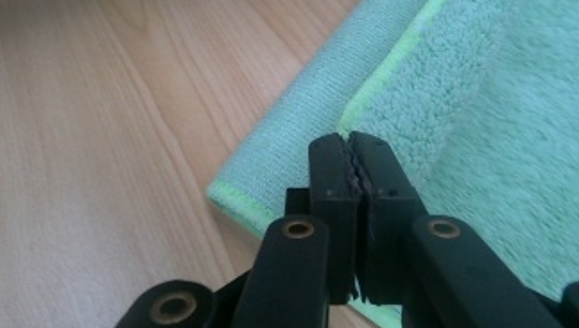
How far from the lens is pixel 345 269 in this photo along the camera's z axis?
79 millimetres

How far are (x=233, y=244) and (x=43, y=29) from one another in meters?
0.160

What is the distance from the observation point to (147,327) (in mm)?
55

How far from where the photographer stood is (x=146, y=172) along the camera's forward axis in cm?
16.7

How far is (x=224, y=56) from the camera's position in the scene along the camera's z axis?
7.49 inches

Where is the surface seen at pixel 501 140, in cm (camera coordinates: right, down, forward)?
(8.7, -1.0, 15.5)

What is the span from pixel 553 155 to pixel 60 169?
206mm

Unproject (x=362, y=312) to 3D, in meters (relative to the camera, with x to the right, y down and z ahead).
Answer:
(0.025, 0.050, 0.133)

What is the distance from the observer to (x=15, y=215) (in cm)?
16.5

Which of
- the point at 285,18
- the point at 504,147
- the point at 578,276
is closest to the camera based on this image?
the point at 578,276

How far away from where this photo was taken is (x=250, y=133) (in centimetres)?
16.7

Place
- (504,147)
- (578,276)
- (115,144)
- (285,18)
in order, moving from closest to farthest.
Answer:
(578,276) → (504,147) → (115,144) → (285,18)

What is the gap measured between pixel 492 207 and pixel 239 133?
10.5 cm

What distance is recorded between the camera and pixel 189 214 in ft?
0.517

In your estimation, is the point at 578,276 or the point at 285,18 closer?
the point at 578,276

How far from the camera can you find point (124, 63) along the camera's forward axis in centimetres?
19.4

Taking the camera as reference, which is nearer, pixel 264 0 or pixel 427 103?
pixel 427 103

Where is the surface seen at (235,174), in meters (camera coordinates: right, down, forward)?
(-0.021, 0.004, 0.153)

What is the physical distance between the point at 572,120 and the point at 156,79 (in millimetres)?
187

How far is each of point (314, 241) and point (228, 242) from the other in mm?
88

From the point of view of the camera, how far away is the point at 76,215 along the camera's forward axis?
0.532 feet

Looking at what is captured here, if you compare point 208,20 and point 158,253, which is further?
point 208,20

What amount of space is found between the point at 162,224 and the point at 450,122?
0.398 feet
